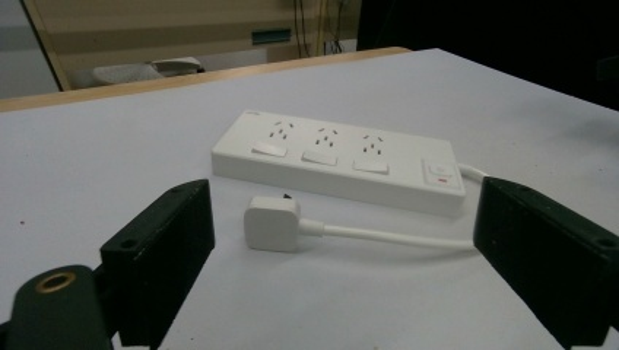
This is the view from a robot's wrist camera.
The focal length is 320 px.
Quick check: how far is the surface at (54, 19) from the surface at (429, 184)?
Looks like 139.3 centimetres.
is the surface at (184, 191) closer than 6.6 centimetres to the camera
True or false?
false
If I'm looking through this camera, how far away is the power strip near (336, 159)?
I'd estimate 27.1 centimetres.
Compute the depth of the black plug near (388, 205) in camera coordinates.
I don't see the black plug anywhere in the frame.
At which pixel can you see a plug, and how far away, in centimeters?
(272, 222), 20.8 centimetres
